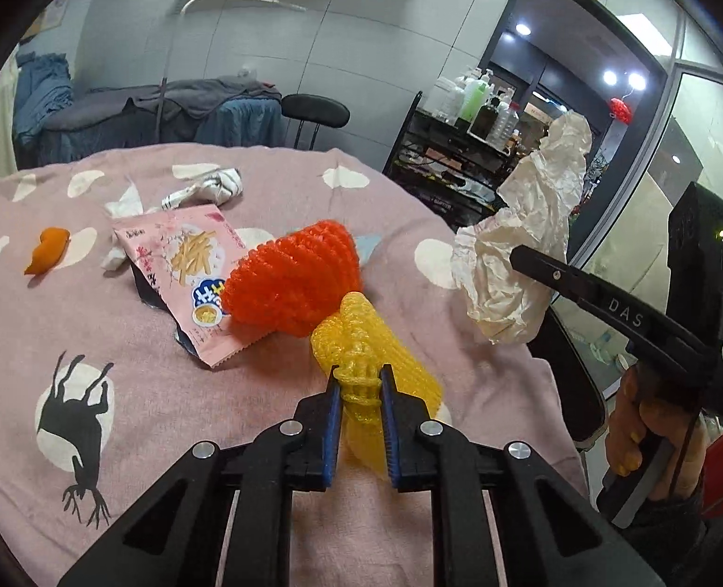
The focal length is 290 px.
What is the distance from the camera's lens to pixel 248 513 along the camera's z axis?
43 mm

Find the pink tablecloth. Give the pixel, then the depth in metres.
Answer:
[128,390], 0.114 metres

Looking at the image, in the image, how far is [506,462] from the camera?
59 millimetres

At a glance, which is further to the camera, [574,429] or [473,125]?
[473,125]

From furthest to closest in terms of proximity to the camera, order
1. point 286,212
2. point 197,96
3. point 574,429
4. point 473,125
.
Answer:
point 473,125, point 197,96, point 574,429, point 286,212

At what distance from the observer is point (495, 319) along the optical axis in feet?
0.57

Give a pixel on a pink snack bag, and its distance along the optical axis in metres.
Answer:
(184,263), 0.180 metres

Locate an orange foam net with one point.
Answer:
(294,280)

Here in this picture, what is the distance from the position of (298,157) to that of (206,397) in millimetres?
352

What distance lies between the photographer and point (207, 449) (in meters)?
0.06

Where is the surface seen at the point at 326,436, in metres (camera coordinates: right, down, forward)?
(-0.010, 0.040, 0.074)

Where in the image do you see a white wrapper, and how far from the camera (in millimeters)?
(207, 193), 241 millimeters

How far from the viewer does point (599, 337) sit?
1631 mm

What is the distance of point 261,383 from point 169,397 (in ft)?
0.19

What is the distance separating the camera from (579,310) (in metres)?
1.53

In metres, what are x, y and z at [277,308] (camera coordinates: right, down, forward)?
(-0.045, 0.008, 0.151)

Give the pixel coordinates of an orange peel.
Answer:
(48,256)

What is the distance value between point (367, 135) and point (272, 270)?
1309 mm

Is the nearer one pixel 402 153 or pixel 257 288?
pixel 257 288

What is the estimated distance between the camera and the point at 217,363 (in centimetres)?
15.7

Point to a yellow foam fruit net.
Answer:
(376, 348)

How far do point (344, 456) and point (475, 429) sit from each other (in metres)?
0.09

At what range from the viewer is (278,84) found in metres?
1.09
